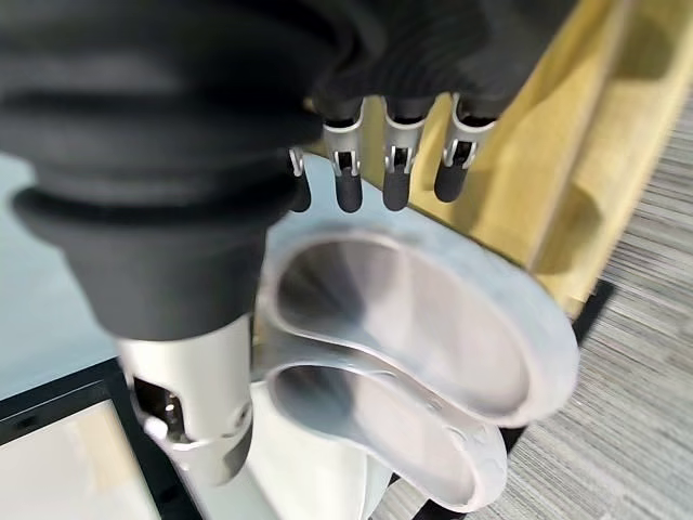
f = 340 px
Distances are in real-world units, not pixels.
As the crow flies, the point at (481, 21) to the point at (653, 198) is 60.3 centimetres.
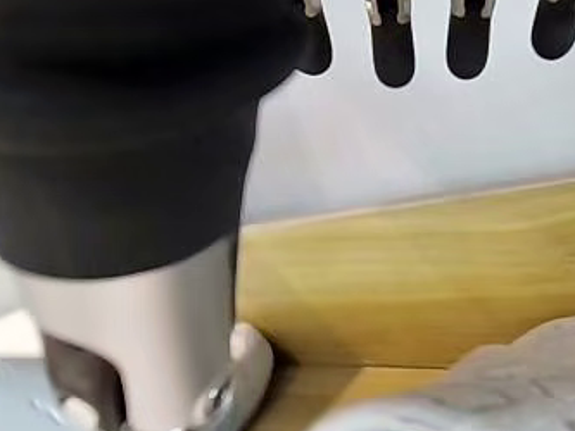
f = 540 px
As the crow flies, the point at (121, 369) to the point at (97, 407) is 0.9 centimetres.
